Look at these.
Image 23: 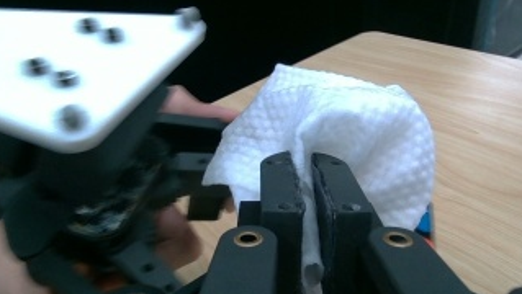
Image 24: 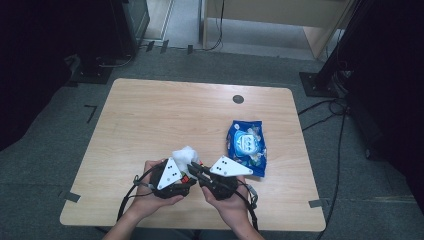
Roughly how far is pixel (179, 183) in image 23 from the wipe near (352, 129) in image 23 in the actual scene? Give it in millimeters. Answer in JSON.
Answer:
{"value_mm": 67}
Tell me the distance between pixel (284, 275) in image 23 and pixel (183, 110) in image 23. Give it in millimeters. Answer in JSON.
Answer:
{"value_mm": 102}
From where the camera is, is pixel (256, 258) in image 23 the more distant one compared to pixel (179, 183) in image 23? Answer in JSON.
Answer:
{"value": false}
